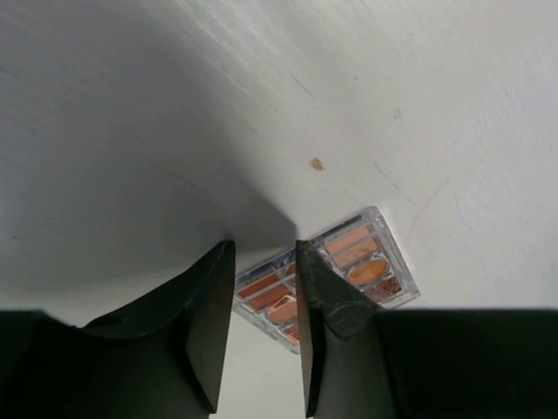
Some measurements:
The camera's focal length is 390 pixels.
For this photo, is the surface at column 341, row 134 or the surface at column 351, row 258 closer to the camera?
the surface at column 341, row 134

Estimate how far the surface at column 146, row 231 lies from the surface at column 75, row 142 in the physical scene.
3.9 centimetres

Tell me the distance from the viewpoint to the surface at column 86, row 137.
10.4 centimetres

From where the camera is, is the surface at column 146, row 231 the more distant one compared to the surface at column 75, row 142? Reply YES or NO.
YES

